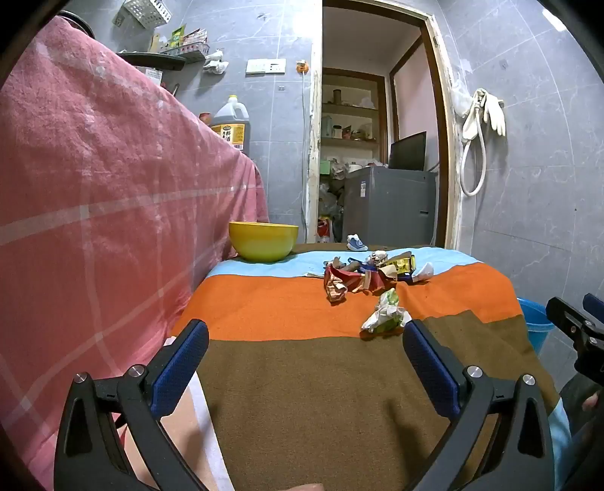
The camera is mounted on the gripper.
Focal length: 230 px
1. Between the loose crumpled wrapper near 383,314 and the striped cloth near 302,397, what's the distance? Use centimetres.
around 10.9 cm
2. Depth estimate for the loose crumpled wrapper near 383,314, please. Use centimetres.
around 19.8 cm
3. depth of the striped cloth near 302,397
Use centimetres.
around 12.6 cm
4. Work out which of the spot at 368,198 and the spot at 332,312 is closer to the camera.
the spot at 332,312
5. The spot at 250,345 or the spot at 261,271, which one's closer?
the spot at 250,345
